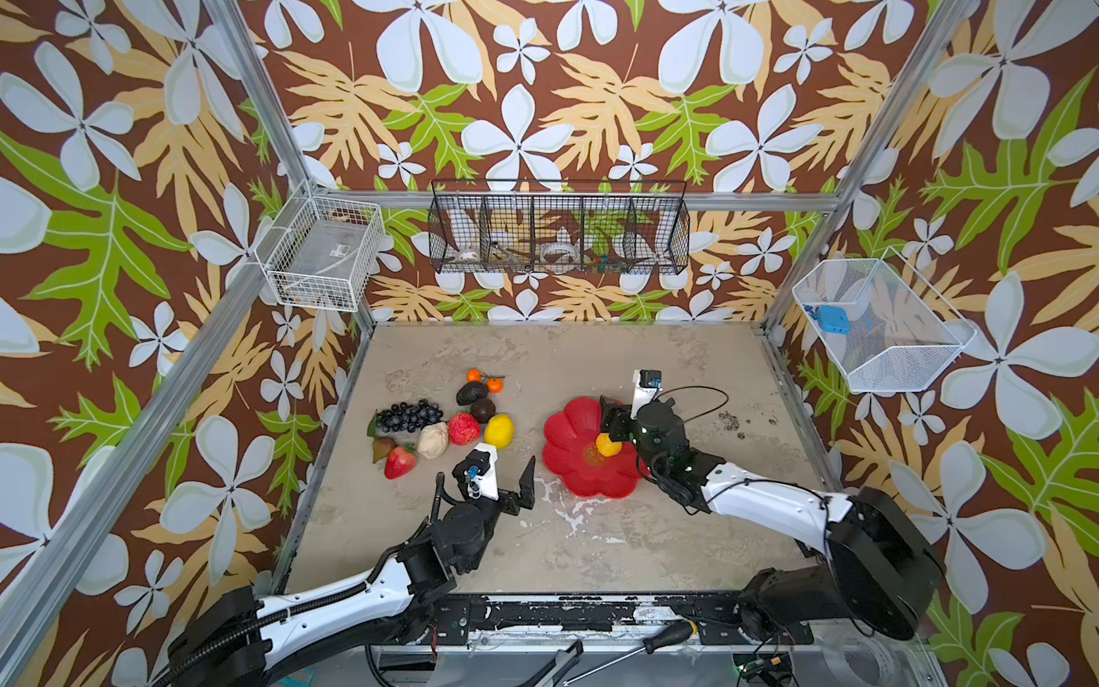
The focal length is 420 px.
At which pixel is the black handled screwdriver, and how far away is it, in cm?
(673, 634), 72.6 cm
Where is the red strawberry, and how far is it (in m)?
(400, 461), 0.913 m
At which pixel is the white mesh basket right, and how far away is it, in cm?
(900, 337), 79.3 cm
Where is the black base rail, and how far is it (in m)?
(713, 618), 0.757 m
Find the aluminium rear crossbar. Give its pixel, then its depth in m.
(348, 198), 0.928 m
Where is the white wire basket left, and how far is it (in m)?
(322, 252), 0.869 m
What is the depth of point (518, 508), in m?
0.71
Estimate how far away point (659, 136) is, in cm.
85.6
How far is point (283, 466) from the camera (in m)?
0.87
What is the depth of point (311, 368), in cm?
97.9
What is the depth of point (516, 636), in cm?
74.6
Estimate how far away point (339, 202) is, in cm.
91.1
